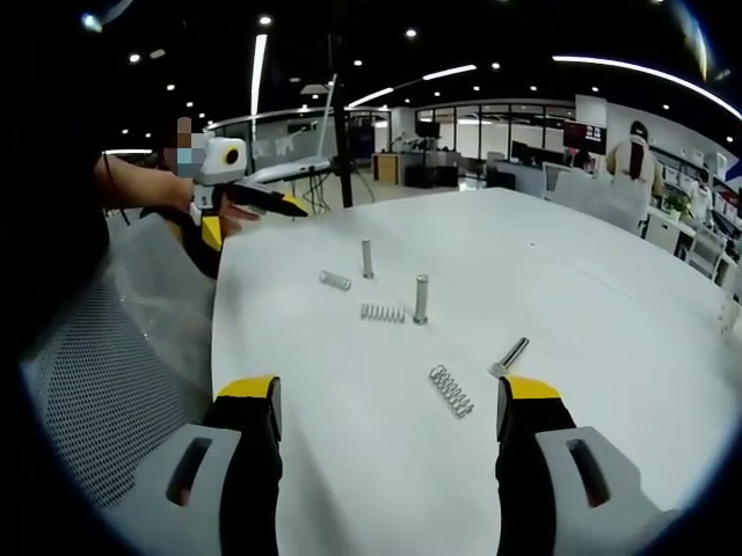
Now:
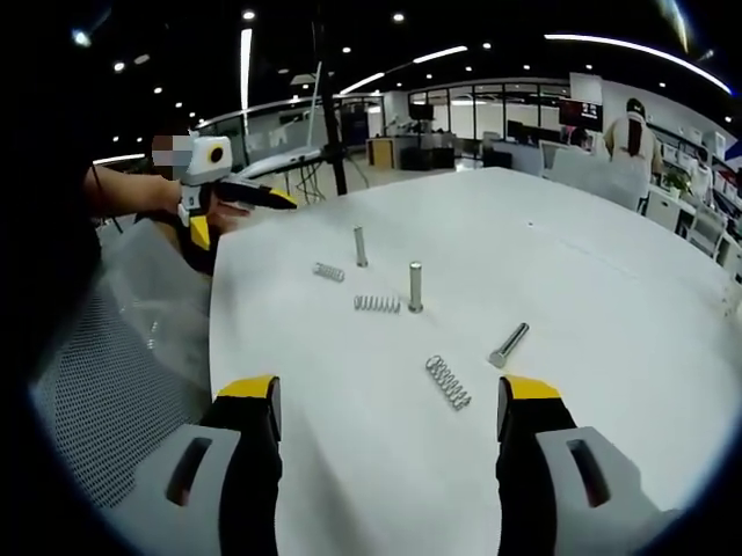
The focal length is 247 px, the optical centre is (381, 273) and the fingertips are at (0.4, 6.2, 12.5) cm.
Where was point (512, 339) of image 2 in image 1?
[513, 352]
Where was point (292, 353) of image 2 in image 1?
[295, 358]
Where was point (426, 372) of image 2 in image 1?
[429, 381]
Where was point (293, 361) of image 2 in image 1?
[298, 366]
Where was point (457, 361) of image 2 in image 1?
[460, 371]
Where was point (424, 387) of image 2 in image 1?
[427, 395]
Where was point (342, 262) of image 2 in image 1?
[349, 272]
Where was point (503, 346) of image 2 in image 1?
[505, 359]
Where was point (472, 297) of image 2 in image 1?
[475, 311]
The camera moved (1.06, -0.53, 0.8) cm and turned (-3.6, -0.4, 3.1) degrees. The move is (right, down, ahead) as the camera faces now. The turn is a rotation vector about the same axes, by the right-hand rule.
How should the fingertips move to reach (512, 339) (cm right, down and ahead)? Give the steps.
In image 1: (513, 352)
Lens distortion: too large to triangulate
Estimated depth ≈ 20.6 cm
Right of the camera ≈ 12.5 cm
Down from the camera ≈ 6.3 cm
From the fingertips = (right, down, depth) − fingertips = (12.5, 6.3, 20.6) − (0.4, 6.2, 12.5) = (12.1, 0.1, 8.1) cm
If I closed now, would that point be between the fingertips? no
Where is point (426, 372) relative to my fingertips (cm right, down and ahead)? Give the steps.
In image 1: (429, 381)
Lens distortion: too large to triangulate
Estimated depth ≈ 19.8 cm
Right of the camera ≈ 3.9 cm
Down from the camera ≈ 8.5 cm
From the fingertips = (right, down, depth) − fingertips = (3.9, 8.5, 19.8) − (0.4, 6.2, 12.5) = (3.5, 2.3, 7.3) cm
If I closed now, would that point be between the fingertips? no
